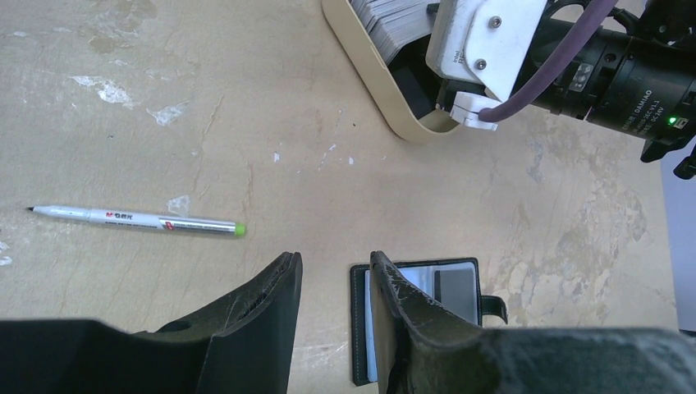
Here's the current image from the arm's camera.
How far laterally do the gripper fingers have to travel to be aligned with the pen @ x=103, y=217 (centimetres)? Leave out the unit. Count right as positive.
-15.7
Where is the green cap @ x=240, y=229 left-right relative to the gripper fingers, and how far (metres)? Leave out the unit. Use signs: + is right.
-0.079
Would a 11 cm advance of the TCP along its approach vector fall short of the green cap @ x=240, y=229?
no
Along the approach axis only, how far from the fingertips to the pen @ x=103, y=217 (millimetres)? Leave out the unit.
66
